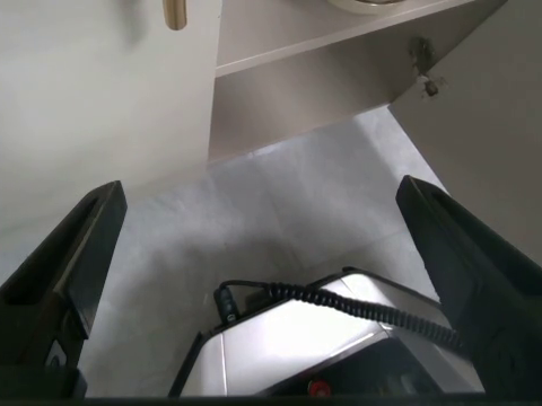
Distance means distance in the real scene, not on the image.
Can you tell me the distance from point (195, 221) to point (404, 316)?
397mm

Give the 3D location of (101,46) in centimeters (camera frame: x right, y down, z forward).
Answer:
(-10.6, -9.8, 22.1)

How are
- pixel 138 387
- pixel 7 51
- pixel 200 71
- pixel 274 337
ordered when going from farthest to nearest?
pixel 138 387
pixel 274 337
pixel 200 71
pixel 7 51

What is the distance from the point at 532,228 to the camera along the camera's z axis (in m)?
0.600

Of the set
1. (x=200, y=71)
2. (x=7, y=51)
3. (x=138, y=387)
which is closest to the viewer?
(x=7, y=51)

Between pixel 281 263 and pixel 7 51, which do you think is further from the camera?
pixel 281 263

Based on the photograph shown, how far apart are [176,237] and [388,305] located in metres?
0.390

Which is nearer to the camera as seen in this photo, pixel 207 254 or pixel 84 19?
pixel 84 19

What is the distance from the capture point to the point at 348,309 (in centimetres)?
48.2

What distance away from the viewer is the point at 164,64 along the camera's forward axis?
272 millimetres

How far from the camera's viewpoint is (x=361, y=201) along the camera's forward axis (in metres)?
0.792

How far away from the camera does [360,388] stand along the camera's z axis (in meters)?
0.486

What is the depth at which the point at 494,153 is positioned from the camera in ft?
1.941

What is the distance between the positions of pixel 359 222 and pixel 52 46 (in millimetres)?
667

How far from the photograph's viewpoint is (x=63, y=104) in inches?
10.28

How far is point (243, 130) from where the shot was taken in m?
0.650

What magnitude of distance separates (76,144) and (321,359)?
15.23 inches

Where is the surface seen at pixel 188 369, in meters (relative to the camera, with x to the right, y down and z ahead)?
(-0.109, 0.218, 0.469)

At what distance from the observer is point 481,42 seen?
523 mm

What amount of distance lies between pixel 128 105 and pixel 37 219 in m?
0.308

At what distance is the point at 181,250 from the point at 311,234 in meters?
0.260

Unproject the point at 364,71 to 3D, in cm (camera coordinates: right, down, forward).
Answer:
(17.4, -24.8, 71.6)
